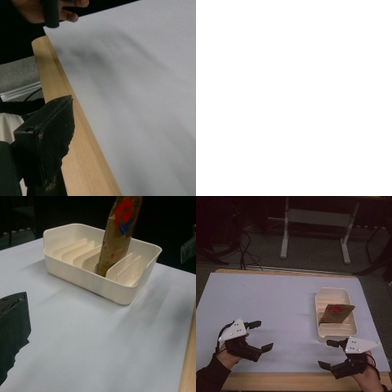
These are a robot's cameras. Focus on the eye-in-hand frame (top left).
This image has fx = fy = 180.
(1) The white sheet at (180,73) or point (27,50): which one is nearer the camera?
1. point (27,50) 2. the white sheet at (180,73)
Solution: 2
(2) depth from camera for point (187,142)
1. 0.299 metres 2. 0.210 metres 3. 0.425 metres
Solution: 2
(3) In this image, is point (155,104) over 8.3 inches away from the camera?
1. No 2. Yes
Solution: 2
